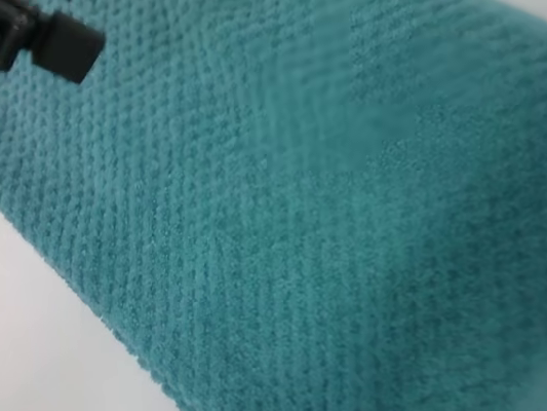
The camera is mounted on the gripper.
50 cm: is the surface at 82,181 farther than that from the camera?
no
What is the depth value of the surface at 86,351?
28.0 cm
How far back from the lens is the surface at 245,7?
25.0 cm
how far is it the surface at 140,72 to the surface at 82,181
5.2 cm
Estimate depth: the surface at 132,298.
26.2 cm
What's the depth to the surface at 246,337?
24.4 cm
